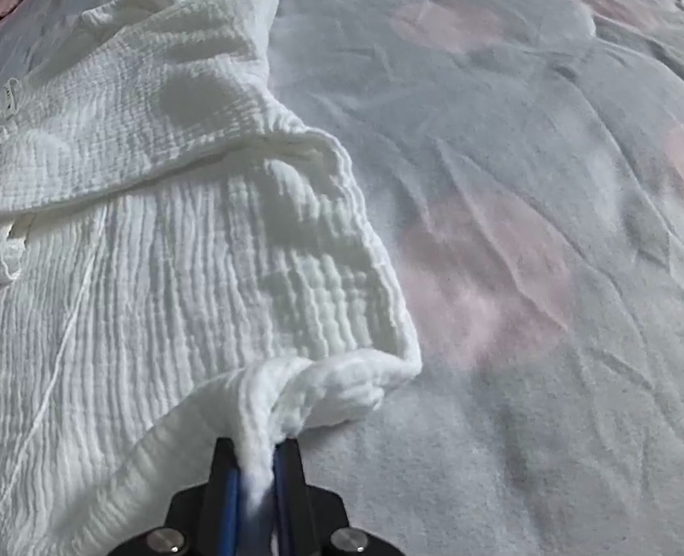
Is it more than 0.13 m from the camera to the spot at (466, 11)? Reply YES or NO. YES.
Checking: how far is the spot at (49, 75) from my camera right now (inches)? 12.9 in.
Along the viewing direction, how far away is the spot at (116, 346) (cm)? 17.0 cm.
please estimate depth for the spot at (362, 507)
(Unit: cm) 13.1 cm.
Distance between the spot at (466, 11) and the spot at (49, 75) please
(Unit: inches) 13.9 in.
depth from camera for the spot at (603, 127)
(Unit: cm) 19.3 cm.
